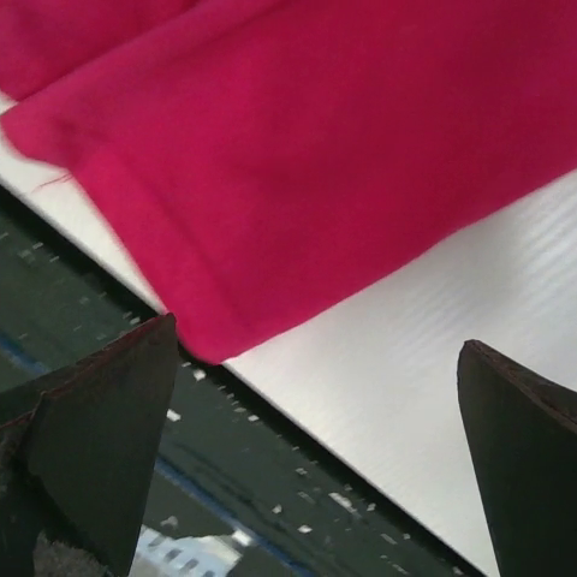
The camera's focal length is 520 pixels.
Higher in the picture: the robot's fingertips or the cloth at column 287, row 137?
the cloth at column 287, row 137
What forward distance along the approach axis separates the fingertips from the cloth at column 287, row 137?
approx. 2.8 inches
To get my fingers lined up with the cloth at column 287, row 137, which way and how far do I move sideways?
left: 0.3 inches
